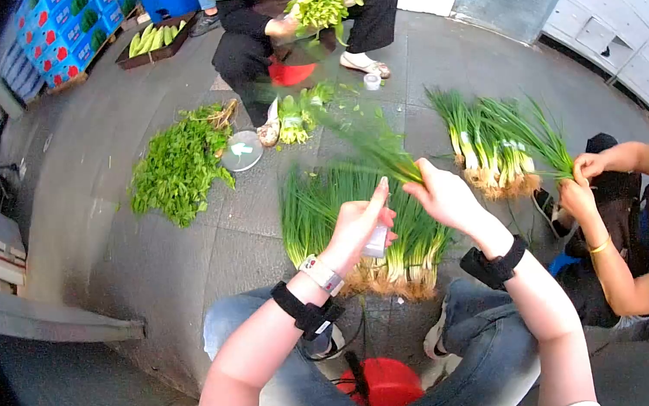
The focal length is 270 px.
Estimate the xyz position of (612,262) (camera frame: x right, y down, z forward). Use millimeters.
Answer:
(557, 124, 275)

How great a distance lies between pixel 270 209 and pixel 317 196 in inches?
6.94

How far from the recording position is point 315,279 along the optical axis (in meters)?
0.30

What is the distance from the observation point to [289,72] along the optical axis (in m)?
0.91

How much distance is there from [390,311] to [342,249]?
1.790ft

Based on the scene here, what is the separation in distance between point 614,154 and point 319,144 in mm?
974

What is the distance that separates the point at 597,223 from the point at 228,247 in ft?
3.43

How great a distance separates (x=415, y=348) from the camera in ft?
2.31

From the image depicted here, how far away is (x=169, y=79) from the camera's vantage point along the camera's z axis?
1.24m

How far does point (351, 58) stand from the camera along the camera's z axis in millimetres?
1057

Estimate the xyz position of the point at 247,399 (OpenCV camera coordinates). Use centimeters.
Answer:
(-9.6, 21.3, 22.6)

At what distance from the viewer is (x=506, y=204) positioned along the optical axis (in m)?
0.83

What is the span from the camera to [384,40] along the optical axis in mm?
916

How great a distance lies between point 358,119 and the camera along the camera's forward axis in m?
1.00

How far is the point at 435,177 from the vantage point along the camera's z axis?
32.6cm

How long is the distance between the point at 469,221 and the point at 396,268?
0.44 meters

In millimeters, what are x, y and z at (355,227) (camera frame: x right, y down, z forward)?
(38, 31, 325)
